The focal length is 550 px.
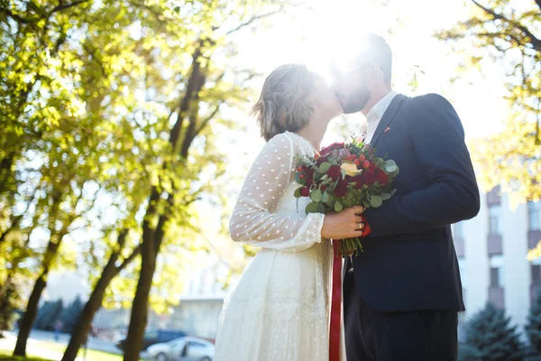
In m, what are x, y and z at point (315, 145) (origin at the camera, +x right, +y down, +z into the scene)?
(0.30, -0.23, 3.68)

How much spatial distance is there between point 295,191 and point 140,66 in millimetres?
7060

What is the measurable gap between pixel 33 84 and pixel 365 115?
16.2 ft

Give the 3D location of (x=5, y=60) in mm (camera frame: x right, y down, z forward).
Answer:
(-3314, -1496, 6895)

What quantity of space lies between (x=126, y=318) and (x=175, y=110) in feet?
201

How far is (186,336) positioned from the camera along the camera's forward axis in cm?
4669

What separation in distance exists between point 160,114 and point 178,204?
6.36ft

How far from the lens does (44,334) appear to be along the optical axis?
61281mm

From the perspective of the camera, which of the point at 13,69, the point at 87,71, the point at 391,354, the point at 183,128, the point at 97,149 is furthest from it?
the point at 183,128

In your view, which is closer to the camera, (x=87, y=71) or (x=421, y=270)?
(x=421, y=270)

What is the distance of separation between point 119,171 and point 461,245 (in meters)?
27.6

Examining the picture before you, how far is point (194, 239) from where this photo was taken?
17109 millimetres

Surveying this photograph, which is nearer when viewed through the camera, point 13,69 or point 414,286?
point 414,286

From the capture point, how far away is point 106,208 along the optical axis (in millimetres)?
15430

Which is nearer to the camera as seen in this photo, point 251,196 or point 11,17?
point 251,196

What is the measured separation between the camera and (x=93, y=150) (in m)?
8.78

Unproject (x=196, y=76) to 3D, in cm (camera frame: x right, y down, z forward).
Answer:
(-164, -230, 1214)

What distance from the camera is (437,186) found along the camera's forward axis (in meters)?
2.66

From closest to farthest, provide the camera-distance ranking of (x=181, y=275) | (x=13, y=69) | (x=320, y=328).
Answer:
(x=320, y=328)
(x=13, y=69)
(x=181, y=275)

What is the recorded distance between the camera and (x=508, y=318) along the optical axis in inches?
1035

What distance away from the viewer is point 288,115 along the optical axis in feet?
11.8

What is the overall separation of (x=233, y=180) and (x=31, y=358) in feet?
25.6

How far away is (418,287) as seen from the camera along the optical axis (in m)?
2.69
